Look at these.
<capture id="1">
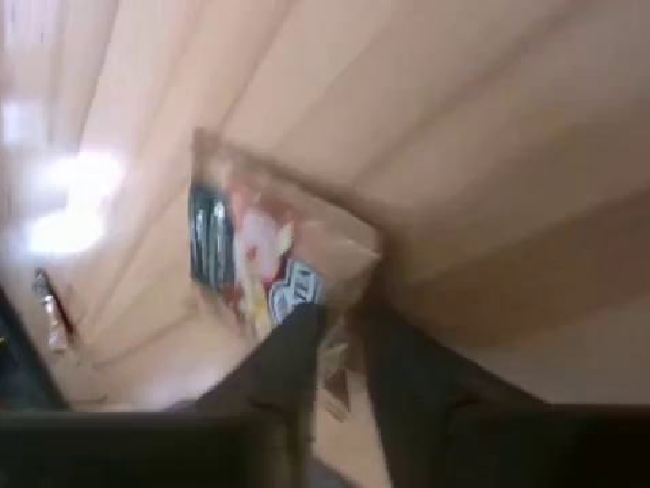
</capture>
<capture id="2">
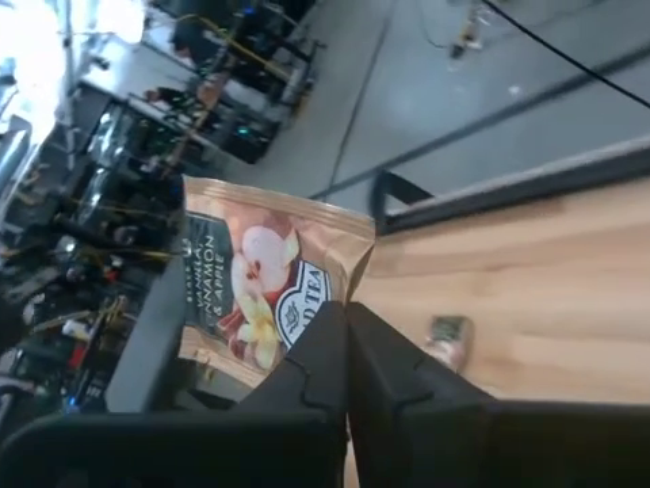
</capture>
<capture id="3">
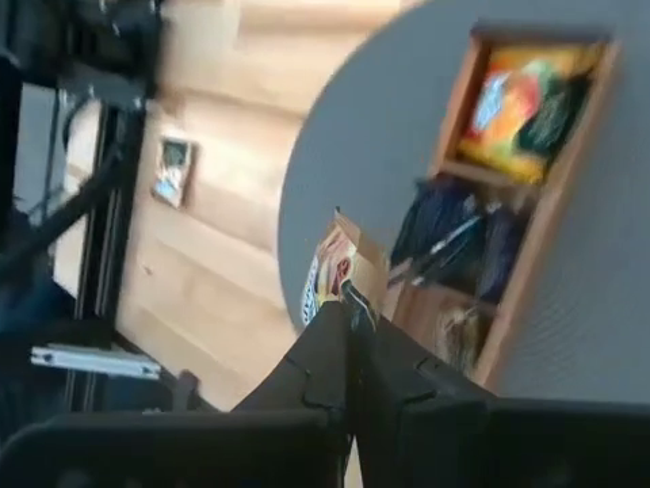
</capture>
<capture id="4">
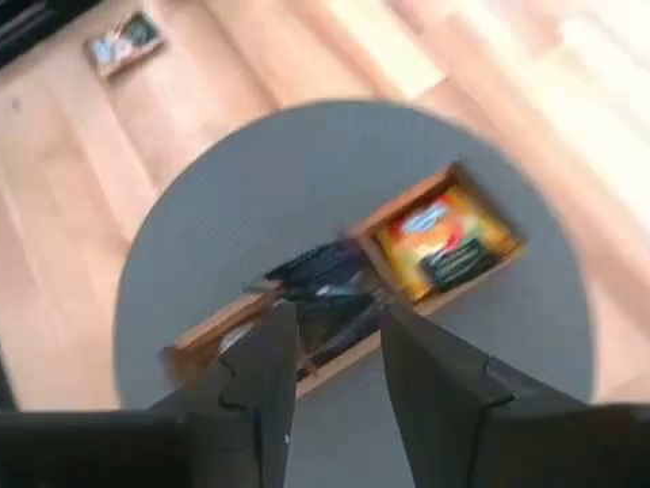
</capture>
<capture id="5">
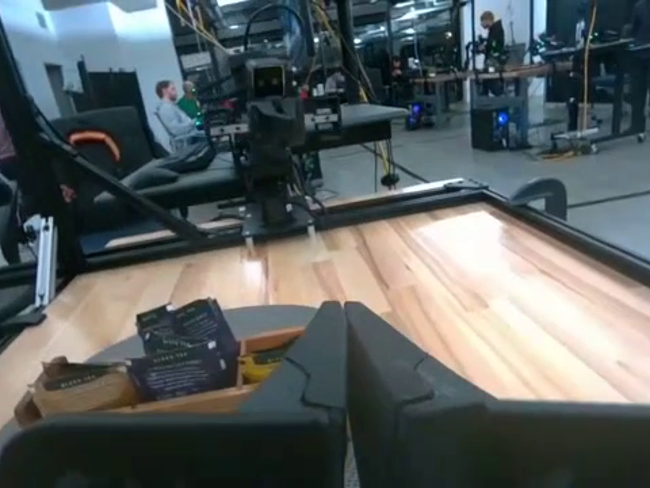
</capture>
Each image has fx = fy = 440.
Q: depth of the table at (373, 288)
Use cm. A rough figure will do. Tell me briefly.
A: The table at (373, 288) has a depth from the camera of 54 cm.
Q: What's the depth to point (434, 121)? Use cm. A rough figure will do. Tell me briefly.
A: Point (434, 121) appears at a camera distance of 599 cm.
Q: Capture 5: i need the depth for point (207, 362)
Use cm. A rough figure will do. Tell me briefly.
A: Seen from the camera, point (207, 362) lies at a depth of 32 cm.
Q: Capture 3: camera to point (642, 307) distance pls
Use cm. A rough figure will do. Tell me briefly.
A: Relative to the camera, point (642, 307) sits at a depth of 28 cm.
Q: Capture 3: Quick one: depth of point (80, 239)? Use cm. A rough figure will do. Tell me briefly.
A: The range from the camera to point (80, 239) is 61 cm.
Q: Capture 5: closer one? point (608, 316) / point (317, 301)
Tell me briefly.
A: Checking point (608, 316) against point (317, 301), the one with less depth is point (608, 316).
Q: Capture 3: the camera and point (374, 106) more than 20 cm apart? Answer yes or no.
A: yes
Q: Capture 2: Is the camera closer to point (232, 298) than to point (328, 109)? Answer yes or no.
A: yes
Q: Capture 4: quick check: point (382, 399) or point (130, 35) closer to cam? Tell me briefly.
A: Looking at point (382, 399) and point (130, 35), what sits nearer the lens is point (382, 399).
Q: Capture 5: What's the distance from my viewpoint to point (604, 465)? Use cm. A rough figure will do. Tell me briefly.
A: The camera sees point (604, 465) at a depth of 4 cm.
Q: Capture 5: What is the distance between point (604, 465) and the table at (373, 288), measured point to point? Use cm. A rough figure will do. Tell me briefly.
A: The distance from point (604, 465) to the table at (373, 288) is 50 cm.
